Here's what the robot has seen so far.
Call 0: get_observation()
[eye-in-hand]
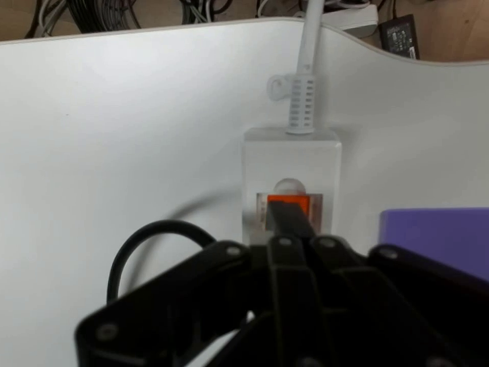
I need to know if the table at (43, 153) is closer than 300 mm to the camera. yes
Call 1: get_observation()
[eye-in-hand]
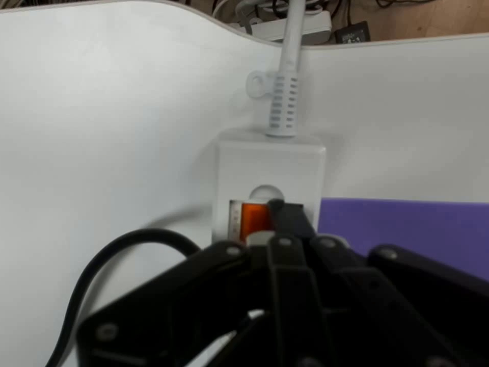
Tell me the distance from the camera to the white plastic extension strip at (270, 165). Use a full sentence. Looking through the camera, the white plastic extension strip at (270, 165) is about 167 mm away.
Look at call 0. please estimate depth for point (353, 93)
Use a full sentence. Along the camera's viewing axis, point (353, 93) is 212 mm out.
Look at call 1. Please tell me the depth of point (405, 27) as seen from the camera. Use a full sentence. Seen from the camera, point (405, 27) lies at a depth of 868 mm.
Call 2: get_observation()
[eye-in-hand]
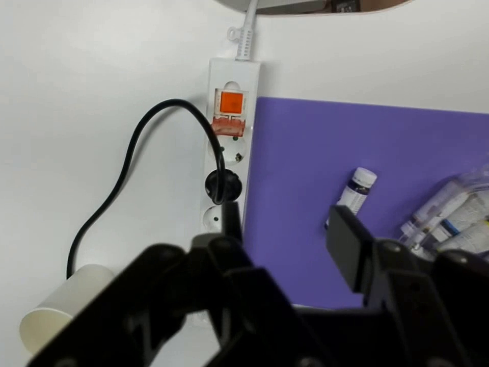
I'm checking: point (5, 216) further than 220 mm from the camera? yes
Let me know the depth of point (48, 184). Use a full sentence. Point (48, 184) appears at a camera distance of 461 mm.
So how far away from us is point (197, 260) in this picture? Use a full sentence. From the look of it, point (197, 260) is 124 mm from the camera.
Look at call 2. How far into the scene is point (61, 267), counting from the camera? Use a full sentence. In camera coordinates, point (61, 267) has a depth of 504 mm.
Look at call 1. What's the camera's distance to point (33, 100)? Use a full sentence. Point (33, 100) has a depth from the camera of 199 mm.
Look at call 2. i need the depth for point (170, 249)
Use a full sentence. From the lens, point (170, 249) is about 117 mm away.
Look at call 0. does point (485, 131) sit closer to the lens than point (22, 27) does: yes
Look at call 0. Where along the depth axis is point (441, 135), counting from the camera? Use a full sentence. The distance between the lens and point (441, 135) is 216 mm.
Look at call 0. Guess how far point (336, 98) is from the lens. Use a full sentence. Point (336, 98) is at a depth of 213 mm.
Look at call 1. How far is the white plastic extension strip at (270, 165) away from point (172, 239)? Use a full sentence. In the real scene, the white plastic extension strip at (270, 165) and point (172, 239) are separated by 79 mm, point to point.
